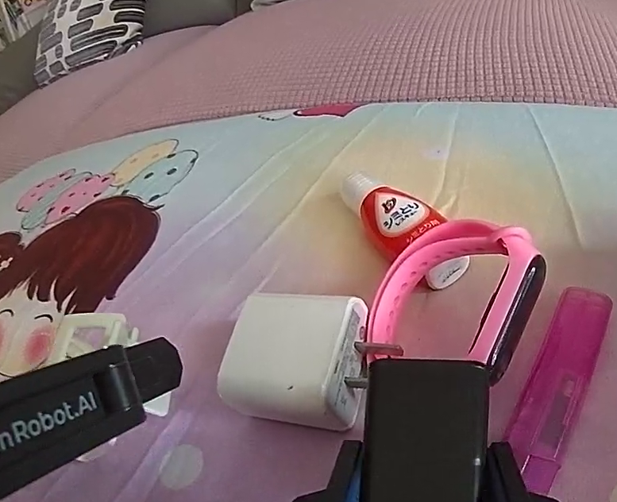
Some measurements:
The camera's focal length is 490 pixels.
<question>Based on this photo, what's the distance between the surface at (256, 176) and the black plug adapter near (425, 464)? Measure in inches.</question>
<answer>roughly 8.6 inches</answer>
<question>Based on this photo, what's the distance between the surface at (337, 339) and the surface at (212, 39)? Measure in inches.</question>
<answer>roughly 25.3 inches</answer>
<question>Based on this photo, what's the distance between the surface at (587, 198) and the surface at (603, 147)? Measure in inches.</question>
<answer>roughly 2.0 inches</answer>
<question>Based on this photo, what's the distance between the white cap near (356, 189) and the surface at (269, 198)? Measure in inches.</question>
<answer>roughly 2.3 inches</answer>
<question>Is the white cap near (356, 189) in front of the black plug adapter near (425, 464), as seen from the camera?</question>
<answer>no</answer>
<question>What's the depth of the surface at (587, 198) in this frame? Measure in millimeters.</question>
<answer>roughly 192 millimeters</answer>
